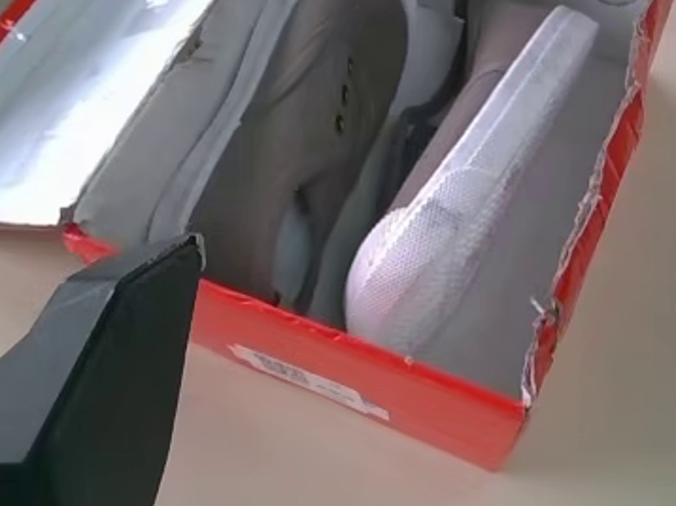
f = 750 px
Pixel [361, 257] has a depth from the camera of 224 mm.
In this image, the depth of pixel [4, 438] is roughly 65 mm.
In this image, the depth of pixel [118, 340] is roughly 77 mm.
